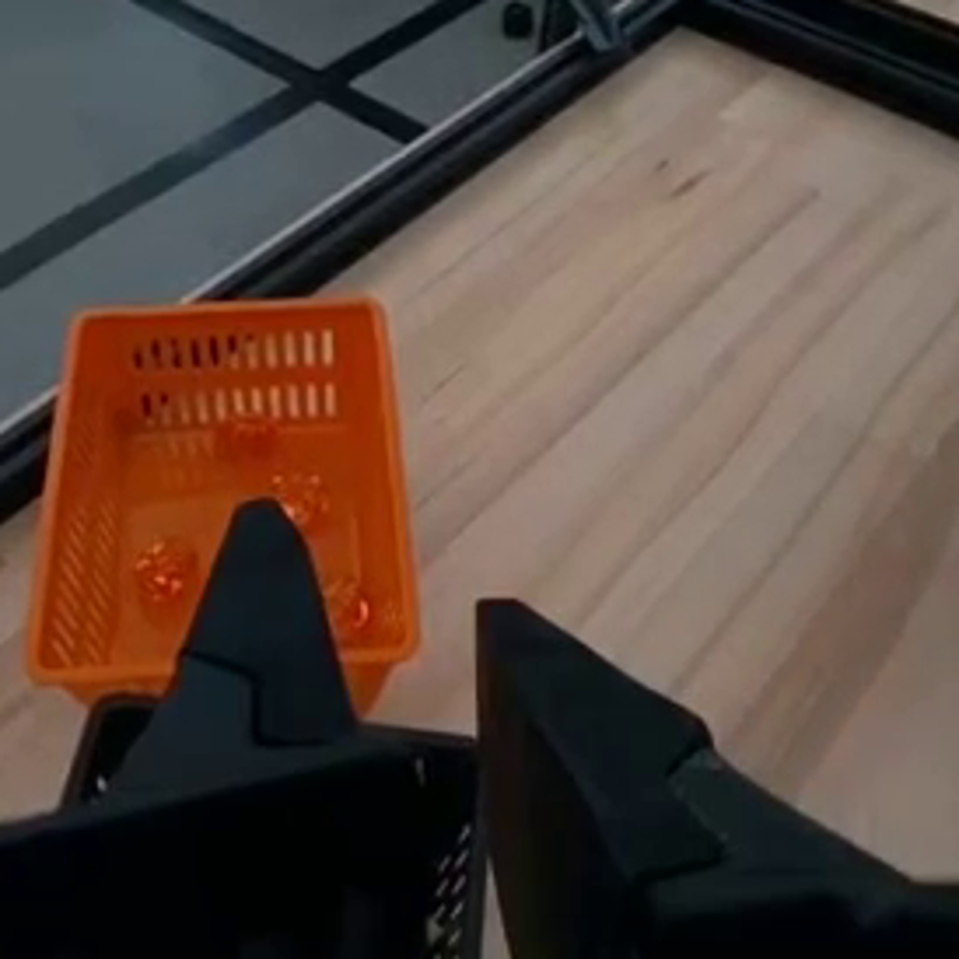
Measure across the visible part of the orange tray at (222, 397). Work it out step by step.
Actual span ≈ 11.6 cm
Opposite edges: (45, 493), (409, 507)
Apparent span = sqrt((409 - 45)^2 + (507 - 493)^2) = 364 px
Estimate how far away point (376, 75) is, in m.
2.216
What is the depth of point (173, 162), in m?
2.010
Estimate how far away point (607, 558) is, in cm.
42.0
